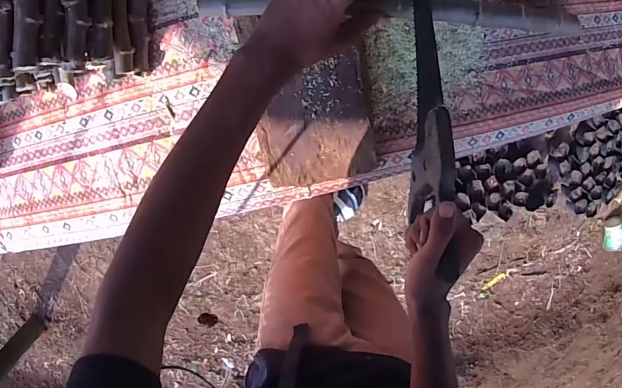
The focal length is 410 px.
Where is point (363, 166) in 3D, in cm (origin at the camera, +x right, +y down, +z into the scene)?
(5.9, -3.0, 45.8)

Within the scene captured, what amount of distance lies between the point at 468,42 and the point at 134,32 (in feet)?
1.287

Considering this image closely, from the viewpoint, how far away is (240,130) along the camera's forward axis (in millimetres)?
336

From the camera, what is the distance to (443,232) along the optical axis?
0.339 metres

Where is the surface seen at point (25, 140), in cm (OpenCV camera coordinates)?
(-39.4, -5.5, 46.2)

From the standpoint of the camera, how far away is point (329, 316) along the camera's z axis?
0.637 m

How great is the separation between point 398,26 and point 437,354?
36.0 centimetres

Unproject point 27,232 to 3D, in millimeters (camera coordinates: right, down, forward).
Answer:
(-410, 75, 495)

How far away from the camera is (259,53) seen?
341mm

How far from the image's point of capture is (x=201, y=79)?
1.460 ft

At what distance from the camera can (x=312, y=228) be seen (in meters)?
0.759

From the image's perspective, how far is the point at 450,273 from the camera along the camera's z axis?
0.355 meters

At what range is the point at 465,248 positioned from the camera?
0.354 m

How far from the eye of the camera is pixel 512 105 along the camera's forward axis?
0.462 metres
